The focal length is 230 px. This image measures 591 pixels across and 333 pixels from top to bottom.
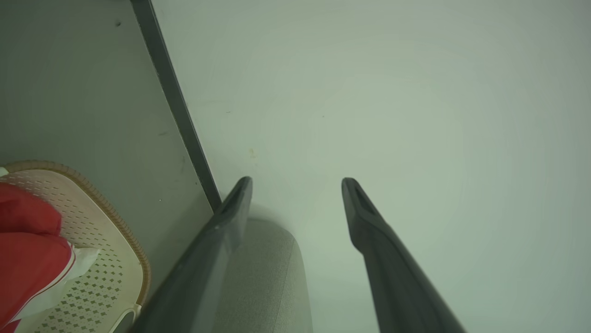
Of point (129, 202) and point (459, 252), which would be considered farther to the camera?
point (459, 252)

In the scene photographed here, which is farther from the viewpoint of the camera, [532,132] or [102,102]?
[532,132]

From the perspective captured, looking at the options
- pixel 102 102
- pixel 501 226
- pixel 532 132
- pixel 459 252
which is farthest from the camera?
pixel 459 252

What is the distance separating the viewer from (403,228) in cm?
74.2

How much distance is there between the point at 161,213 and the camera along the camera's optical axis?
2.011ft

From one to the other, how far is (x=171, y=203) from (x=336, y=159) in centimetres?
50.3

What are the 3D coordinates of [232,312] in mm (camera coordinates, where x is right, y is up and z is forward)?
(-155, -332, 533)

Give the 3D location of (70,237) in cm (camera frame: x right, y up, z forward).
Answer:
(-39.3, -10.6, 36.6)

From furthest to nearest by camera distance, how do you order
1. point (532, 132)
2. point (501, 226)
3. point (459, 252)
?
point (459, 252)
point (501, 226)
point (532, 132)

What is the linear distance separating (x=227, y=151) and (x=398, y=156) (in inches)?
19.88

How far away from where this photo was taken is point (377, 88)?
0.523 meters

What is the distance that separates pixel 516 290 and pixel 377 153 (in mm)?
787

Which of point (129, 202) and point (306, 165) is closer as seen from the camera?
point (129, 202)

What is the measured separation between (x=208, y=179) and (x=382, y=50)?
2.099 ft

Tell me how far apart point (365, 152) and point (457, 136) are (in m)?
0.226

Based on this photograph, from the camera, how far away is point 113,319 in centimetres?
35.0

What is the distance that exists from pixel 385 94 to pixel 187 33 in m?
0.498

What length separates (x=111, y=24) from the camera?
45.8cm

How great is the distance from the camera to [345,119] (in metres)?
0.577

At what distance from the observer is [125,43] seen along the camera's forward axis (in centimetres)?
49.1

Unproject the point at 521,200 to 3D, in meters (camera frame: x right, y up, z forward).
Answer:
(0.633, -0.069, 0.602)

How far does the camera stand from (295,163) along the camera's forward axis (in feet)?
2.221

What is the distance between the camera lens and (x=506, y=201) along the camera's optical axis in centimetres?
61.3
